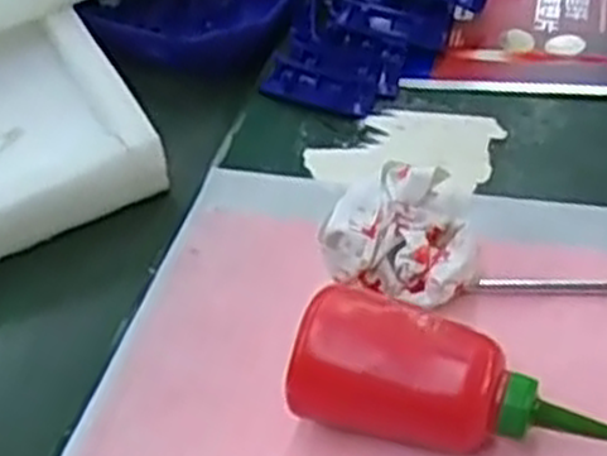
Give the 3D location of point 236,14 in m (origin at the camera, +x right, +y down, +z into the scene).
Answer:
(-0.052, -0.169, 0.788)

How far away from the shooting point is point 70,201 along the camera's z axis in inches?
24.62

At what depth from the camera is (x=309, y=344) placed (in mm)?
467

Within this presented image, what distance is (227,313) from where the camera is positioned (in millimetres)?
554

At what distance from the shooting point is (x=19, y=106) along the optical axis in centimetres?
71.3

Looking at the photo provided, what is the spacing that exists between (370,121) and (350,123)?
0.046 feet

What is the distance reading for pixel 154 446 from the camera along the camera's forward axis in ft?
1.643

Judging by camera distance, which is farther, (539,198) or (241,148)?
(241,148)

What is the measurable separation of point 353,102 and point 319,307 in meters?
0.242

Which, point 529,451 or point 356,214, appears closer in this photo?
point 529,451

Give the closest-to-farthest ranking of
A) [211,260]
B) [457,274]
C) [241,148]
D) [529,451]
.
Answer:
[529,451] → [457,274] → [211,260] → [241,148]

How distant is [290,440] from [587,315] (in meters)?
0.172

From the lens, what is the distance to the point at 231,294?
1.857 feet

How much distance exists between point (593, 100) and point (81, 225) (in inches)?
13.75

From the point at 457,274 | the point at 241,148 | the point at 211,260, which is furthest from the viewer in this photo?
the point at 241,148

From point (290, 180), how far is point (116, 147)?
10.9cm

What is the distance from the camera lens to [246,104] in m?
0.699

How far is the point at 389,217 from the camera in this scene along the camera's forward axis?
51.9 centimetres

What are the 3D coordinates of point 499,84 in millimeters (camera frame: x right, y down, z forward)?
(138, -102, 681)

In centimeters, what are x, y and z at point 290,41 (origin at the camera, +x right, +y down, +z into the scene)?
(-0.9, -13.8, 72.6)

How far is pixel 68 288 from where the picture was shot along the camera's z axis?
0.637 meters

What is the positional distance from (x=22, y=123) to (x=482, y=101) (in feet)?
1.046
